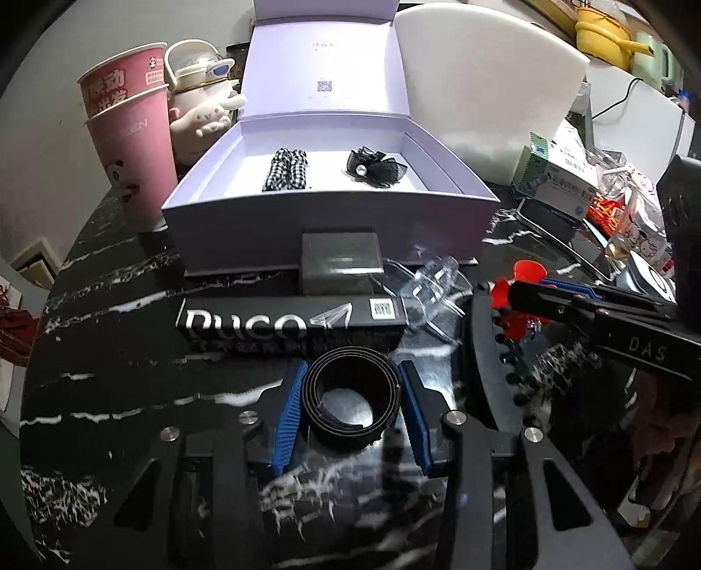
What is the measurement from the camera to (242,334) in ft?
0.404

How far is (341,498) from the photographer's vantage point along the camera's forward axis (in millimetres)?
95

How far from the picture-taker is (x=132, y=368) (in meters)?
0.123

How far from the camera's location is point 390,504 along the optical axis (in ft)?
0.306

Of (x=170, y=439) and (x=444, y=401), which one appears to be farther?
(x=444, y=401)

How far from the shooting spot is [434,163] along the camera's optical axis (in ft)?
0.798

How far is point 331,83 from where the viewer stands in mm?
271

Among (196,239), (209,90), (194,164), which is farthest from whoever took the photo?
(194,164)

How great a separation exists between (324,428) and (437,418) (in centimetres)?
4.0

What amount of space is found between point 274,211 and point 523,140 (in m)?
0.332

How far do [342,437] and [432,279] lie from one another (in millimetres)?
104

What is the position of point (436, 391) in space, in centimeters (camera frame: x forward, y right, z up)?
(9.4, 3.3, -3.6)

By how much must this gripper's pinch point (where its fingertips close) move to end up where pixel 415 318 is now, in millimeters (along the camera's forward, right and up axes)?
(18, 38, 22)

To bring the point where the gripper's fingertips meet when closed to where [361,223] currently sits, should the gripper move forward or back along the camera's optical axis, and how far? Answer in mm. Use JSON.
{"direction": "forward", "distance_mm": 29}

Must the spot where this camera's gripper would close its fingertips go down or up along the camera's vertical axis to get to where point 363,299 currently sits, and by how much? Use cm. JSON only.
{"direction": "up", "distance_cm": 3.3}

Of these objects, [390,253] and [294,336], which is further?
[390,253]

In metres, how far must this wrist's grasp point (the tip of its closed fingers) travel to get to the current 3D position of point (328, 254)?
0.059

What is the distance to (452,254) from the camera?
7.40 inches

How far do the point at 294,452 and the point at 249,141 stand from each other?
345mm

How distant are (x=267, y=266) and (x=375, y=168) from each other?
154mm

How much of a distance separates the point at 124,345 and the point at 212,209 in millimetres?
109

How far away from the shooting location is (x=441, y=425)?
3.00 inches

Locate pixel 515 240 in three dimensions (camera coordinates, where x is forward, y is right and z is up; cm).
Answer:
(22.6, 16.6, 5.5)

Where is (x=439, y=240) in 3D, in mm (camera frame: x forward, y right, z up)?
(176, 63, 39)

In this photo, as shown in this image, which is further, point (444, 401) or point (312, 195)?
point (312, 195)

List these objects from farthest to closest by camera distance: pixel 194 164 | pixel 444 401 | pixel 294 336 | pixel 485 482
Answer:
pixel 194 164, pixel 294 336, pixel 444 401, pixel 485 482

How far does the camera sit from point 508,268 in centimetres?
19.8
